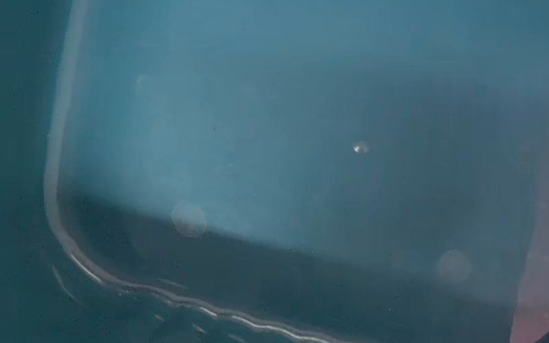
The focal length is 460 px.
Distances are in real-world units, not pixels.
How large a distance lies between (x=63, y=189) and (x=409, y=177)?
5.05 inches

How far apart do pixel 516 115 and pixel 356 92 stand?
0.057 m

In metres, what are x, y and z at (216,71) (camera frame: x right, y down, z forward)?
(-0.020, -0.033, 0.176)

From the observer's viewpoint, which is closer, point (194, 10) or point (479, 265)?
point (479, 265)

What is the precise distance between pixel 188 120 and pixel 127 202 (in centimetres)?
3.7

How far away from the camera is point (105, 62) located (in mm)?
182

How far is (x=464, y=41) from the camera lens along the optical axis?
163mm

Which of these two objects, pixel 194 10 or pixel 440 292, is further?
pixel 194 10

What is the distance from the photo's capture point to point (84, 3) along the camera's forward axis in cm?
18.6

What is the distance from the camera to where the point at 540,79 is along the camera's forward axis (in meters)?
0.158

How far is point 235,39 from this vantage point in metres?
0.175

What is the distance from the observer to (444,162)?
0.161 meters

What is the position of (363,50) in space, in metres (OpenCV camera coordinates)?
(0.033, -0.039, 0.168)

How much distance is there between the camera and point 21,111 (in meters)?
0.172

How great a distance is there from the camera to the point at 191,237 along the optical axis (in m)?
0.172

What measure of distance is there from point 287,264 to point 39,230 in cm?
9.0

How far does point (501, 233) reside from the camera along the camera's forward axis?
0.156 meters

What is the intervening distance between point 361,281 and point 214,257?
5.5 cm

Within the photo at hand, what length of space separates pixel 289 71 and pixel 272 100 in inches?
0.45

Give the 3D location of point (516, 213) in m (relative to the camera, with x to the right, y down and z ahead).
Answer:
(0.087, 0.014, 0.156)
